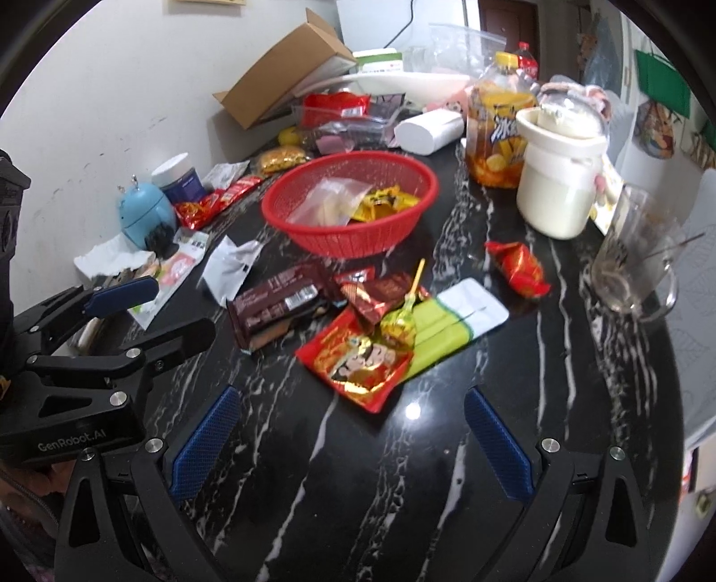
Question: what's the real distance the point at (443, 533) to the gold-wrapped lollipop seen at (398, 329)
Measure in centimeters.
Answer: 14.1 centimeters

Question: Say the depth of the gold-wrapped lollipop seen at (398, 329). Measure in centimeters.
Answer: 18.2 centimeters

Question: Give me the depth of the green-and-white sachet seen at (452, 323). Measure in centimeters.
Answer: 20.1 centimeters

